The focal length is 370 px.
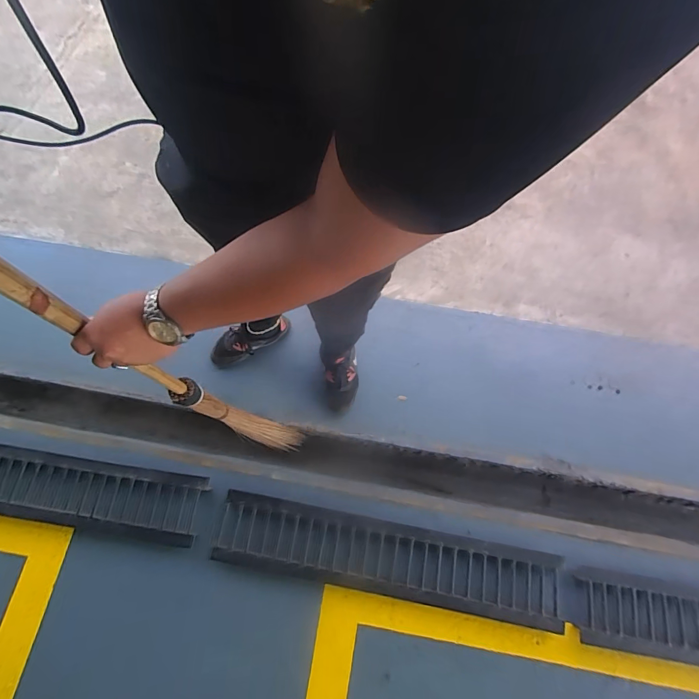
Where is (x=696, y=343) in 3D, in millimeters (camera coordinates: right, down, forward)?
(1208, -22, 1287)

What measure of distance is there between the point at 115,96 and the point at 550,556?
241.1 centimetres

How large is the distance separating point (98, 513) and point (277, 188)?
1.106 m

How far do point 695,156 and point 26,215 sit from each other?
9.160 feet

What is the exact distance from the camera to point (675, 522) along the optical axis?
114.5 cm

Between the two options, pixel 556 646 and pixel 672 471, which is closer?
pixel 556 646

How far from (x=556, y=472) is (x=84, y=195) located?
75.70 inches

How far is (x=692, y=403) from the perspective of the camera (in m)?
1.217

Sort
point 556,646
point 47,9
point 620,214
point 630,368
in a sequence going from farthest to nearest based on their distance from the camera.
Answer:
point 47,9 > point 620,214 > point 630,368 > point 556,646

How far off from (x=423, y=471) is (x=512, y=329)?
23.62 inches

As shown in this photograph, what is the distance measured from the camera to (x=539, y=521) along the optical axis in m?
1.126

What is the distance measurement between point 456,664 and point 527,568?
33.0 cm

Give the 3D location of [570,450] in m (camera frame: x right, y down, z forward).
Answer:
(0.698, 0.318, 1.168)

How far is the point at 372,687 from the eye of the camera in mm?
946

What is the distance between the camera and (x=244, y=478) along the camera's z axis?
1108 millimetres

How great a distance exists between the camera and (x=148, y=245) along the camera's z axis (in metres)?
1.367

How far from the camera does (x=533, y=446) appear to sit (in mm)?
1171

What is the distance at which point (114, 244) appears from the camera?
4.408ft

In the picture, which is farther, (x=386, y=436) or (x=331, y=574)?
(x=386, y=436)

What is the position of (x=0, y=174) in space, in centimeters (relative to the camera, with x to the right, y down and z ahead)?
(-133.7, -67.1, 141.5)

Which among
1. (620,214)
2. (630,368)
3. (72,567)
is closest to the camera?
(72,567)

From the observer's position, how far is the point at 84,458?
1130mm

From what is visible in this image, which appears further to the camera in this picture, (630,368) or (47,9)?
(47,9)
